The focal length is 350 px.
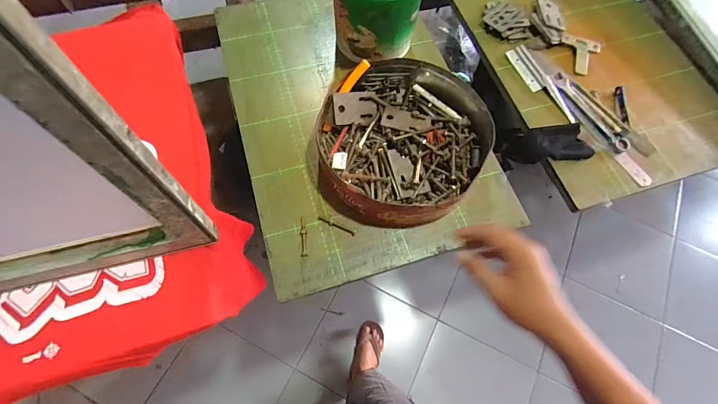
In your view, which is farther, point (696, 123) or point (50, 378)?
point (696, 123)

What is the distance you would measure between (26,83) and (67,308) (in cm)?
37.3

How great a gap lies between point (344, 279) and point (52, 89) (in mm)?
374

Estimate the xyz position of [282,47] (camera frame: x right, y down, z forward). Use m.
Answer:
(-0.145, -0.292, 0.669)

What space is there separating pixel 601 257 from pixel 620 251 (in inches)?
3.73

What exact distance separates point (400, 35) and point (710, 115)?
0.572 m

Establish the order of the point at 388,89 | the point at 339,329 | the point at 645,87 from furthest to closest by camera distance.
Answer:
the point at 339,329, the point at 645,87, the point at 388,89

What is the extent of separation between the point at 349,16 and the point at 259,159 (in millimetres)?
273

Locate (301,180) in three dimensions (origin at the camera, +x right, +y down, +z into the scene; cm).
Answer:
(-9.2, -3.4, 56.6)

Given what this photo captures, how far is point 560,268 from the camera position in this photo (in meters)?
1.582

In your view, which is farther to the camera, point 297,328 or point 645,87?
point 297,328

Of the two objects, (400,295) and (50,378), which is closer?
(50,378)

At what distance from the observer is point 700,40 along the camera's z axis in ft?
2.161

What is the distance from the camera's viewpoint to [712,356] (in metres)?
1.278

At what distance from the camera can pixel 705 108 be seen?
642 millimetres

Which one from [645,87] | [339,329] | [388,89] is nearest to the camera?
[388,89]

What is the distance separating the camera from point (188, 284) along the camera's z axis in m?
0.491

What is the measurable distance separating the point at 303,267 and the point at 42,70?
1.180 feet

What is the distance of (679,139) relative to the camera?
2.164 feet

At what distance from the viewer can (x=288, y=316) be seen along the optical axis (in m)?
1.335

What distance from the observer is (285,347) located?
1.310 meters

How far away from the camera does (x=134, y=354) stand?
0.469 m

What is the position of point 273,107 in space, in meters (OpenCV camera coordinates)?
(-0.149, -0.164, 0.618)
